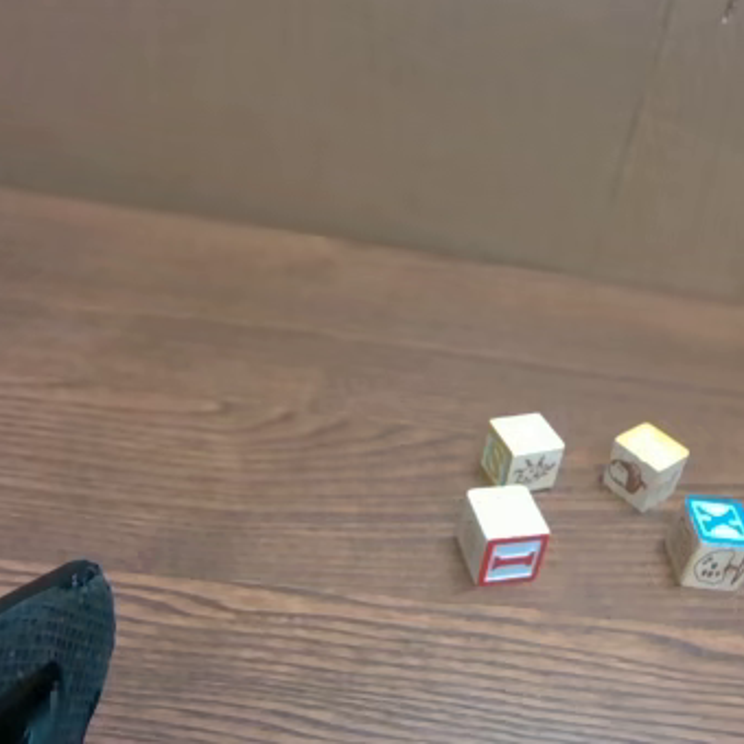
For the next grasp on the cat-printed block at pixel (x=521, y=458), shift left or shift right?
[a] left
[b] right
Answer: b
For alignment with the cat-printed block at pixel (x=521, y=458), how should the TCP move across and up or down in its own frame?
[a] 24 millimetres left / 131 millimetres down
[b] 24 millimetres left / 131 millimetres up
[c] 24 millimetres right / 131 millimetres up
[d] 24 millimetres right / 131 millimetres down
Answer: d
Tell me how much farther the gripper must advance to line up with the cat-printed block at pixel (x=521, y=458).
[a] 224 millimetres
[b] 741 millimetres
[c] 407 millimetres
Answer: a
